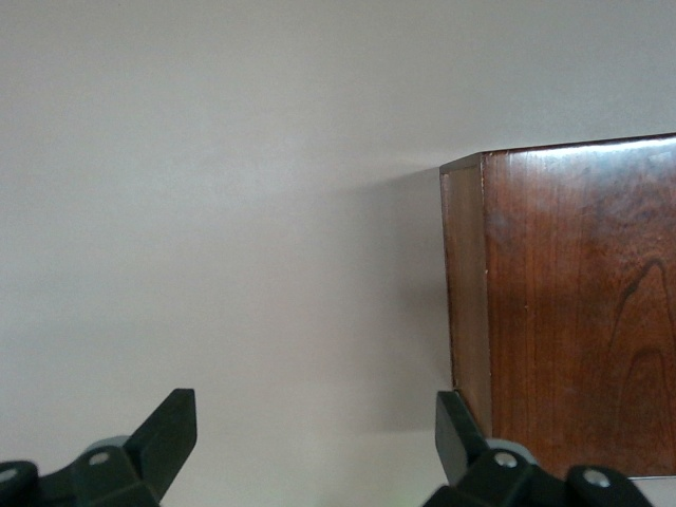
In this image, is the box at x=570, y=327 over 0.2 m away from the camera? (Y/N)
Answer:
Y
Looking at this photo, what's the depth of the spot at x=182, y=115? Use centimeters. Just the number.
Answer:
59.1
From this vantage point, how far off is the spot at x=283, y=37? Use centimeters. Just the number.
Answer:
56.8
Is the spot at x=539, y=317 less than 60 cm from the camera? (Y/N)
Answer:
Y
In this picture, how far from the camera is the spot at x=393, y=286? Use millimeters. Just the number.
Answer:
612
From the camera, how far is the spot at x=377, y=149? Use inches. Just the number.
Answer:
23.0
